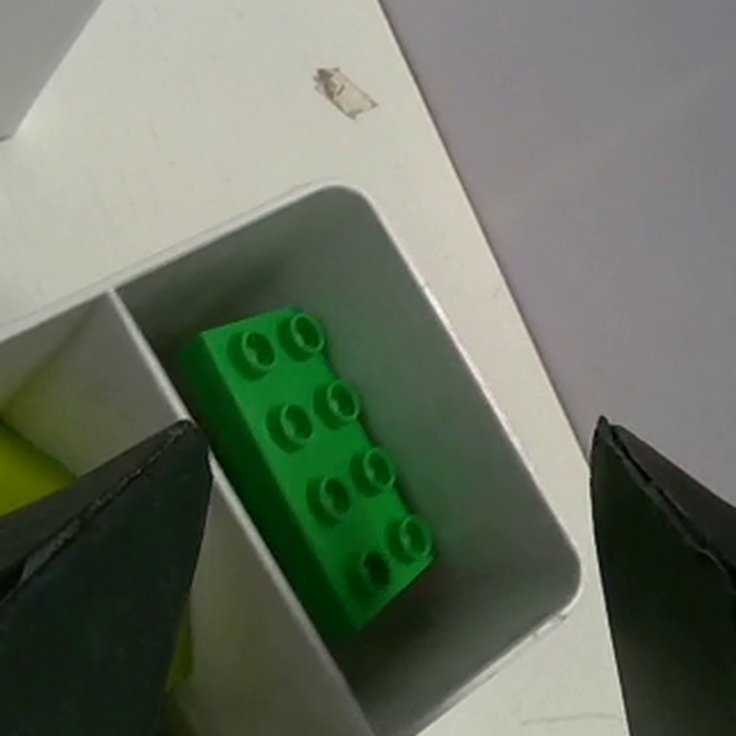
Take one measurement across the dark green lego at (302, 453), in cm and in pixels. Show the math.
Actual span ≈ 6.3 cm
Edge pixels: (233, 325), (386, 606)
Apparent span = √((386 - 233)² + (606 - 325)²) = 320 px
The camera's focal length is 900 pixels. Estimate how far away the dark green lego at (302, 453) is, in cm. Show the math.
Depth = focal length · actual span / apparent span = 900 · 6.3 / 320 = 17.7 cm
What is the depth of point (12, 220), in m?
0.272
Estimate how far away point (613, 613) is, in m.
0.133
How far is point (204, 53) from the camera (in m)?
0.351
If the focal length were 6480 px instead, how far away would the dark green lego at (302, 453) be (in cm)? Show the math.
Depth = focal length · actual span / apparent span = 6480 · 6.3 / 320 = 127.6 cm
